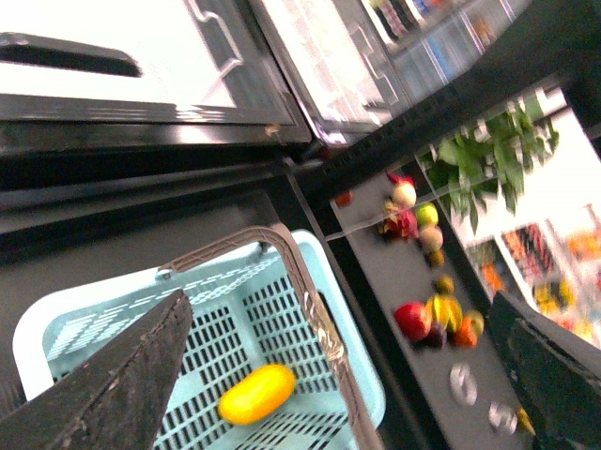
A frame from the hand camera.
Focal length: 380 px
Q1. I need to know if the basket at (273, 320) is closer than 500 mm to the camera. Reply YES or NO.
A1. NO

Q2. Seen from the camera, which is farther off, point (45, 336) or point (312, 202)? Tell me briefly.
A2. Point (312, 202), it's more distant.

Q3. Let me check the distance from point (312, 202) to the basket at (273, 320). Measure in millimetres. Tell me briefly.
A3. 325 mm or so.

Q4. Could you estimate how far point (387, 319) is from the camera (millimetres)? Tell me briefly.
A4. 884 mm, roughly.

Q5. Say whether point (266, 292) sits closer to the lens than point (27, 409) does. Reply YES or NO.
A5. NO

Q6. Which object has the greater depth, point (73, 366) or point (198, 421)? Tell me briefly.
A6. Probably point (198, 421).

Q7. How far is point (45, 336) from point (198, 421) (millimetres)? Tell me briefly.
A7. Straight line: 311 mm.

